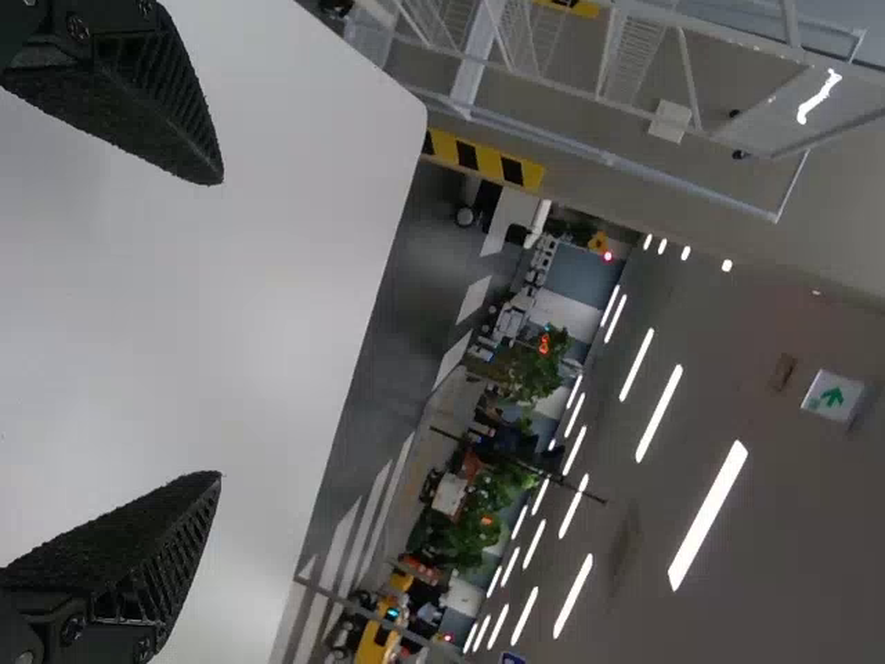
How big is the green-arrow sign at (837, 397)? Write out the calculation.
Actual size ≈ 25.7 cm
Edge pixels: (810, 386), (859, 407)
Apparent size = √((859 − 810)² + (407 − 386)²) = 53 px
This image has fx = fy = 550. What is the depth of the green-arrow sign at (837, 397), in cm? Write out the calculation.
Distance from the camera = focal length × actual size / apparent size = 550 × 25.7 / 53 = 266.7 cm
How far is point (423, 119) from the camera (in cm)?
57.0
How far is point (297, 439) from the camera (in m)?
0.574
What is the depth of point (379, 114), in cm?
46.6
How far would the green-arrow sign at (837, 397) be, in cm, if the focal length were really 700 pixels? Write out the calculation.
Distance from the camera = focal length × actual size / apparent size = 700 × 25.7 / 53 = 339.4 cm
